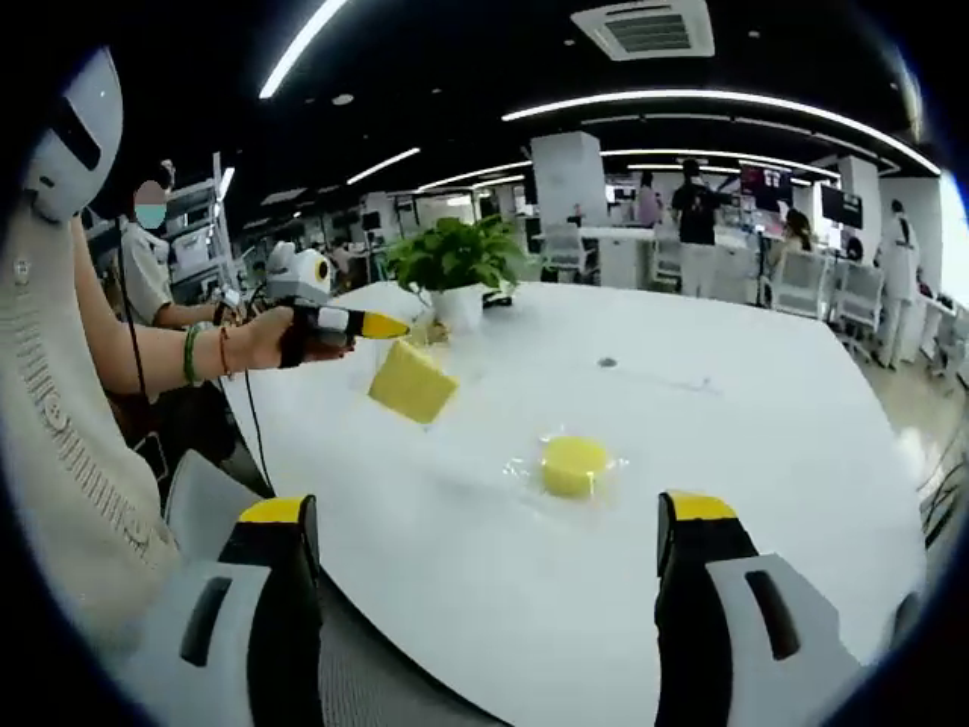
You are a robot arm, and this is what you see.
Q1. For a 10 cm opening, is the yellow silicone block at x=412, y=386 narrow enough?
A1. Yes

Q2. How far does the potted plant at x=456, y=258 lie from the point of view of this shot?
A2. 78.2 cm

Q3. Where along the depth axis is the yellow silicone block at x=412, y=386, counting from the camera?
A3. 35.4 cm

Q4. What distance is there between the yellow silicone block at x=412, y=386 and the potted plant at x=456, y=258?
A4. 51.5 cm

